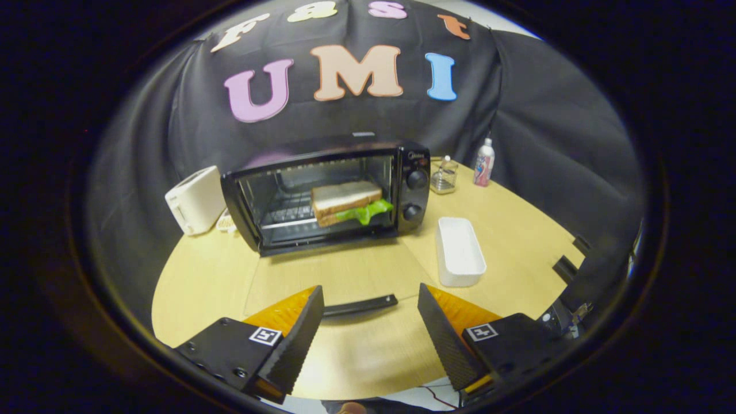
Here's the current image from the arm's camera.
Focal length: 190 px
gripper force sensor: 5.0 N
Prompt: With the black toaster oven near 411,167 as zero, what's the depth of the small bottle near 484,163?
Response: ~239 mm

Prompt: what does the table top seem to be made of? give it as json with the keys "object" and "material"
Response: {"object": "table top", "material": "wood"}

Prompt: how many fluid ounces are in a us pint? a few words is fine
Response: 16 fluid ounces

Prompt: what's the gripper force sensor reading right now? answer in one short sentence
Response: the gripper force sensor reads 5.0 N.

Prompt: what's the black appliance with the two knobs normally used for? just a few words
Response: toasting or heating food

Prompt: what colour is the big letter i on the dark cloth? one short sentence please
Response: the letter i is light blue.

